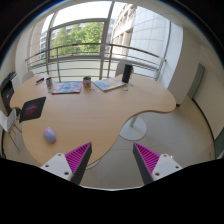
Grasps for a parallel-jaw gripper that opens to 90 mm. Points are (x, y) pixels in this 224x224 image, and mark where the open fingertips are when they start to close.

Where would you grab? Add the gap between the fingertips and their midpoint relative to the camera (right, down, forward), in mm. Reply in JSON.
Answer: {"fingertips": [[44, 140], [55, 131]], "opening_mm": 88, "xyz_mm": [-340, 132, 373]}

